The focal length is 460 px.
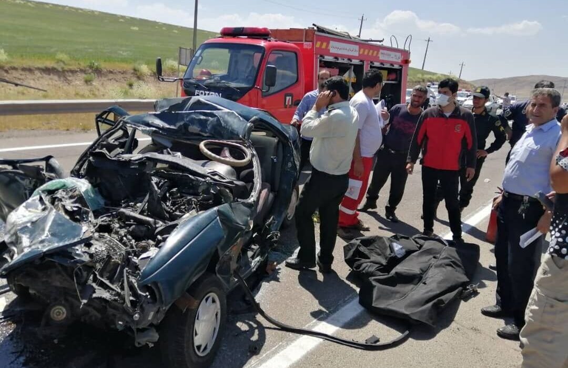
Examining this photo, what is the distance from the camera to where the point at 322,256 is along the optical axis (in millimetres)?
4664

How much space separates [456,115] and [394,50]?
8292 mm

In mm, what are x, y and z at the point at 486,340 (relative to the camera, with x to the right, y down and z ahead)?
(1615, 1249, 3684)

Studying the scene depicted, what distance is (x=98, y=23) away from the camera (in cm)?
6838

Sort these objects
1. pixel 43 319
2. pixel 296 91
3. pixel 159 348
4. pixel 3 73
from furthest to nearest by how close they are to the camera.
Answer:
pixel 3 73 → pixel 296 91 → pixel 159 348 → pixel 43 319

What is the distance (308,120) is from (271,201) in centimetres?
87

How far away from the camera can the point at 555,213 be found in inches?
109

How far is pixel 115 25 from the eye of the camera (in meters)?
71.2

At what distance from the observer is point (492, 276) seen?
4898 millimetres

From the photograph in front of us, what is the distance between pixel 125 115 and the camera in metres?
4.41

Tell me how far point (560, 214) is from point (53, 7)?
91.6m

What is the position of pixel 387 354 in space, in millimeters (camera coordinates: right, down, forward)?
(759, 1248, 3373)

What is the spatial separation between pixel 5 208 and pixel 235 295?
189cm

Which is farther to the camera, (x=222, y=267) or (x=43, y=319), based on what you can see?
(x=222, y=267)

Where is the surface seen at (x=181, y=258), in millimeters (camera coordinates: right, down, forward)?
(-590, 427, 2648)

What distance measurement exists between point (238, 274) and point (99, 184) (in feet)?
4.50

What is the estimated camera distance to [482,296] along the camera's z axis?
440 cm

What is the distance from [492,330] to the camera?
3.82 meters

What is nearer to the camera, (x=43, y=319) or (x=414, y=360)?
(x=43, y=319)

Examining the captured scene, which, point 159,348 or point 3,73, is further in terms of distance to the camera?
point 3,73

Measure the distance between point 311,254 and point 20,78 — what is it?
22.9 metres

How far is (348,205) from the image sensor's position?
5.71 m

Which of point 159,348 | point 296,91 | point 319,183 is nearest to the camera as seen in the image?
point 159,348
